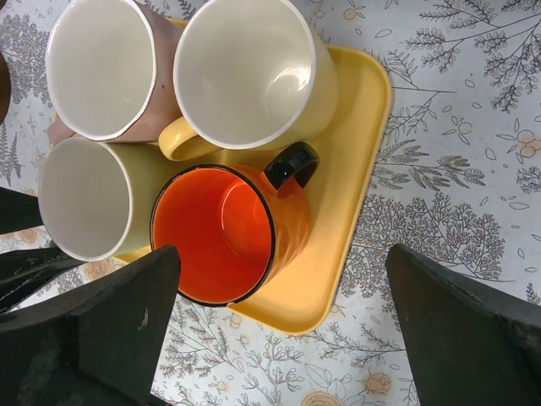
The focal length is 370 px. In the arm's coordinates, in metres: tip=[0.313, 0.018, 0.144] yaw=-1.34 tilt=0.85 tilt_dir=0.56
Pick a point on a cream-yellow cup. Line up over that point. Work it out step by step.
Cream-yellow cup: at (255, 71)
Spot straight below the gripper: (347, 216)
Error right in the picture ≈ -0.060 m
Error up in the picture ≈ 0.104 m
Picture right, in the arm's axes = (cos(yaw), sin(yaw)) = (cos(-1.34), sin(-1.34)) = (0.229, -0.973)
Picture up, in the arm's axes = (-sin(yaw), cos(yaw)) = (0.973, 0.229)
Move = error right × picture right + error up × picture up = -0.060 × (0.229, -0.973) + 0.104 × (0.973, 0.229) = (0.087, 0.082) m
Target = tip + move = (0.313, 0.018) + (0.087, 0.082) = (0.400, 0.100) m
Distance to move = √(0.087² + 0.082²) = 0.120 m
Lined up to begin with (within 0.02 m)? 0.120 ≥ 0.02, so no
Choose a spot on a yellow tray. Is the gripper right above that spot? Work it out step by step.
Yellow tray: at (290, 304)
Spot straight below the gripper: (347, 216)
Error right in the picture ≈ -0.046 m
Error up in the picture ≈ -0.074 m
Picture right, in the arm's axes = (cos(yaw), sin(yaw)) = (cos(-1.34), sin(-1.34)) = (0.229, -0.973)
Picture up, in the arm's axes = (-sin(yaw), cos(yaw)) = (0.973, 0.229)
Move = error right × picture right + error up × picture up = -0.046 × (0.229, -0.973) + (-0.074) × (0.973, 0.229) = (-0.083, 0.028) m
Target = tip + move = (0.313, 0.018) + (-0.083, 0.028) = (0.230, 0.046) m
Distance to move = √((-0.083)² + 0.028²) = 0.088 m
Lined up (within 0.02 m)? 0.088 ≥ 0.02, so no
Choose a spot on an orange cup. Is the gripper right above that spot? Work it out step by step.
Orange cup: at (230, 215)
Spot straight below the gripper: (347, 216)
Error right in the picture ≈ -0.096 m
Error up in the picture ≈ -0.001 m
Picture right, in the arm's axes = (cos(yaw), sin(yaw)) = (cos(-1.34), sin(-1.34)) = (0.229, -0.973)
Picture up, in the arm's axes = (-sin(yaw), cos(yaw)) = (0.973, 0.229)
Move = error right × picture right + error up × picture up = -0.096 × (0.229, -0.973) + (-0.001) × (0.973, 0.229) = (-0.023, 0.093) m
Target = tip + move = (0.313, 0.018) + (-0.023, 0.093) = (0.290, 0.111) m
Distance to move = √((-0.023)² + 0.093²) = 0.096 m
Lined up (within 0.02 m)? 0.096 ≥ 0.02, so no
